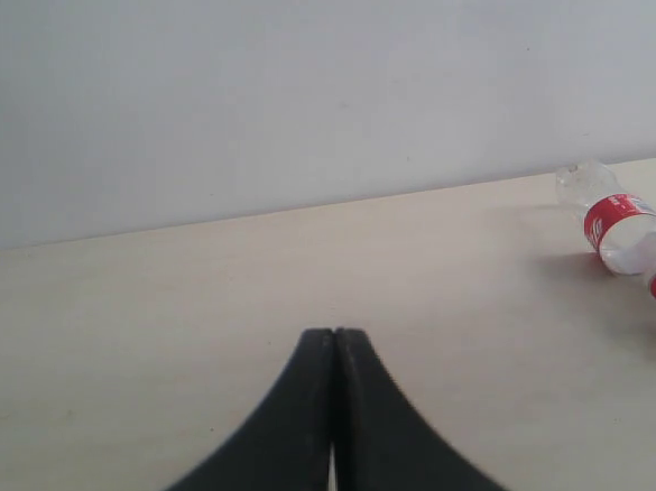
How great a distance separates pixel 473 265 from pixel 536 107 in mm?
274

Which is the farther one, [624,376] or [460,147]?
[460,147]

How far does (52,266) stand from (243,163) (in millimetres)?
243

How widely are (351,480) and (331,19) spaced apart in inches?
23.42

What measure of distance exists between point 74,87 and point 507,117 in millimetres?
511

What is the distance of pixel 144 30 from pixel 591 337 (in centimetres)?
51.8

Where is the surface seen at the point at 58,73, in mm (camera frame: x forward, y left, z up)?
(585, 284, 182)

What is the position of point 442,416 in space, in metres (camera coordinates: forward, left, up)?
(0.381, -0.078, -0.116)

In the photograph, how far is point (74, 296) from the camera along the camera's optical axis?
561mm

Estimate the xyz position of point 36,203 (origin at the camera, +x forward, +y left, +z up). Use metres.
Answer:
(0.653, 0.340, 0.050)

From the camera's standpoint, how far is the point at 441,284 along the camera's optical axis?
1.709 feet

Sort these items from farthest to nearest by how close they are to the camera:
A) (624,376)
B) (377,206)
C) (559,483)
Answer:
(377,206) > (624,376) > (559,483)

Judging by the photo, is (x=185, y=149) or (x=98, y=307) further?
(x=185, y=149)

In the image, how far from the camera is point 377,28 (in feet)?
2.012

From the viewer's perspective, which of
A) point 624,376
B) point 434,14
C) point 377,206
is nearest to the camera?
point 624,376

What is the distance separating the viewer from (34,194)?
2.122ft

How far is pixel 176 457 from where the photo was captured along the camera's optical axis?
0.370 meters

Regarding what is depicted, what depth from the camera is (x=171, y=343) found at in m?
0.478

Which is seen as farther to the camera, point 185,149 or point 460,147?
point 460,147

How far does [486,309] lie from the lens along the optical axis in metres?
0.481

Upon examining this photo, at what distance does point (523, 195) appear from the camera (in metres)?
0.682

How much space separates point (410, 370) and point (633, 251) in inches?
8.78

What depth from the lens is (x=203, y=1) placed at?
571 mm
